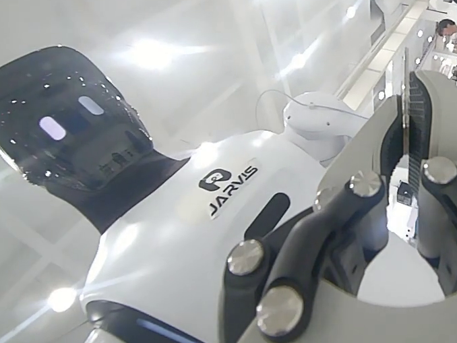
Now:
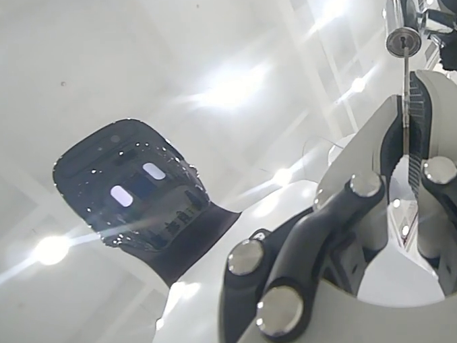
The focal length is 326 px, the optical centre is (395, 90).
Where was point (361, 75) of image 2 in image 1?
[302, 50]
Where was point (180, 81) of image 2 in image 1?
[97, 34]
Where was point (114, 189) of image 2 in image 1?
[44, 120]
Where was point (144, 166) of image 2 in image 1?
[80, 99]
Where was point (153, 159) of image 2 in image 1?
[90, 93]
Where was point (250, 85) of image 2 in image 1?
[180, 47]
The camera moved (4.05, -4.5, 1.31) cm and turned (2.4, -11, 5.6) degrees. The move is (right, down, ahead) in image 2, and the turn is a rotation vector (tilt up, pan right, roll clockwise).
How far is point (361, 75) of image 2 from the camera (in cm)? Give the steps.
In image 1: (302, 50)
Lens distortion: small
Without the rotation = (302, 50) rotated by (-2.4, 11, -5.6) degrees = (364, 71)
Parallax in y = 71 - 75 = -4 px, too small to triangulate
Depth: about 485.4 cm
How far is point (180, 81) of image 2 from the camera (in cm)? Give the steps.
In image 1: (97, 34)
Lens distortion: too large to triangulate
Depth: about 308.1 cm
